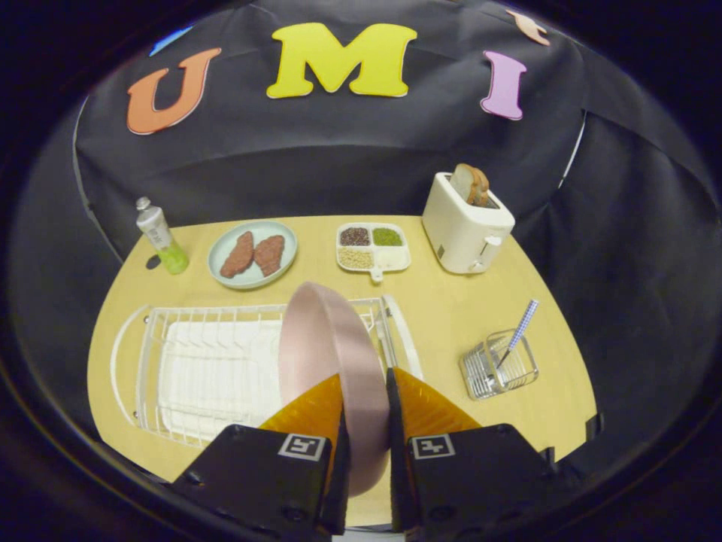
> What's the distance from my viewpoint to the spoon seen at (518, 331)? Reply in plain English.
Around 27.3 cm.
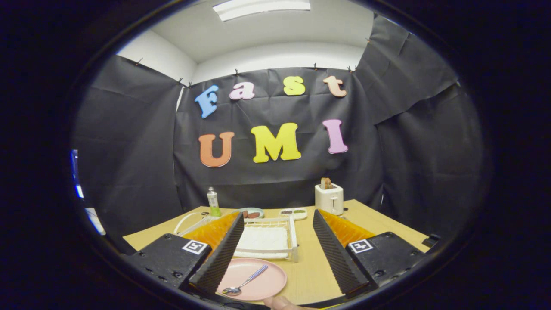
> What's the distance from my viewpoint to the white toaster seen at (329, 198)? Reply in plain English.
Around 63.4 cm.
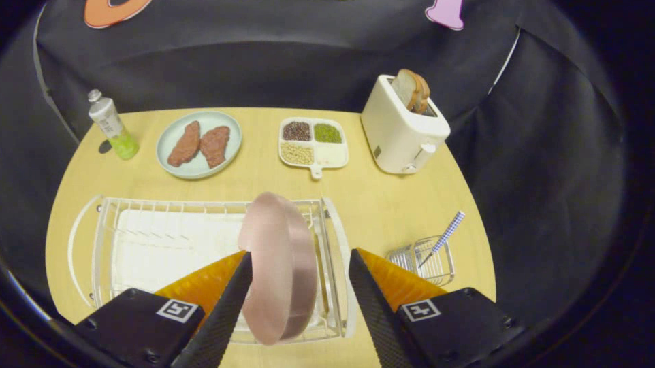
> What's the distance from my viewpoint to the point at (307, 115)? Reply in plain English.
Around 61.4 cm.
